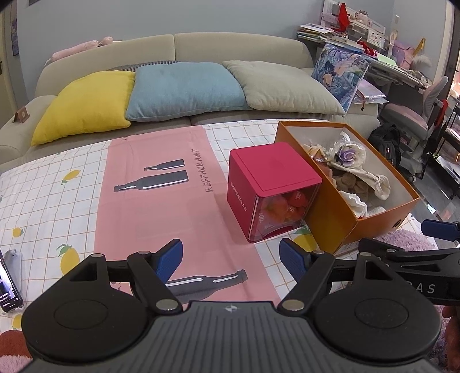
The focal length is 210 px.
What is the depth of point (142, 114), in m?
0.612
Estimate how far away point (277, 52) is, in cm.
122.1
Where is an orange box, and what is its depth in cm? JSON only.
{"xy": [336, 228], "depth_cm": 31.0}
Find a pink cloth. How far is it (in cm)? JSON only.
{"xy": [134, 220], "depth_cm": 38.0}
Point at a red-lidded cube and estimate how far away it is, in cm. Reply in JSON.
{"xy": [273, 187], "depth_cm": 29.7}
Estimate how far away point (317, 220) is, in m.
0.359
